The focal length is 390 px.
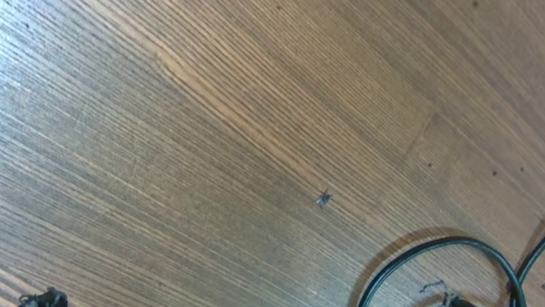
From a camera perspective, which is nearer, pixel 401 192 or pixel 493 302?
pixel 401 192

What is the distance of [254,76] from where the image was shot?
0.742 ft

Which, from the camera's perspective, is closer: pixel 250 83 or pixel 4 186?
pixel 4 186

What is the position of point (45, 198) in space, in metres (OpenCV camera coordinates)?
(-0.111, 0.022, 0.185)

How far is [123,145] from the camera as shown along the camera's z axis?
0.20 metres

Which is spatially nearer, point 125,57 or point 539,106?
point 125,57

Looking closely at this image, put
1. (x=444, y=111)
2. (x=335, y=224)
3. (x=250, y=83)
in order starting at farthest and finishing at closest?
(x=444, y=111)
(x=335, y=224)
(x=250, y=83)

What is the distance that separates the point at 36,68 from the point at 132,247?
99 millimetres

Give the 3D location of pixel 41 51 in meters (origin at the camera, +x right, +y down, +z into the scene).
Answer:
(-0.110, -0.049, 0.185)

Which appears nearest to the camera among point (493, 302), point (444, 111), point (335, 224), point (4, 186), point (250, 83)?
point (4, 186)

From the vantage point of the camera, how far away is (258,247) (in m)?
0.23

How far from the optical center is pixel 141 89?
20.3cm

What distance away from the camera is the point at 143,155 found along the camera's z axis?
0.20m

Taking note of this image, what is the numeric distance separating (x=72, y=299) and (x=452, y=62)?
11.14 inches

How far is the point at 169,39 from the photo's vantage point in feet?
0.68

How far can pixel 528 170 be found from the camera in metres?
0.31

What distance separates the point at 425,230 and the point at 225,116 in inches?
6.40

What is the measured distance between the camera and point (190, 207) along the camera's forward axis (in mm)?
212

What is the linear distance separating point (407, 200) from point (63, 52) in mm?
224

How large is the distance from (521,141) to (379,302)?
0.17 m

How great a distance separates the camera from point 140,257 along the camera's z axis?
202 millimetres

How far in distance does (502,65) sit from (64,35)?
0.30 m

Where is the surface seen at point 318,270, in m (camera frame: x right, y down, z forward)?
(0.029, 0.073, 0.242)
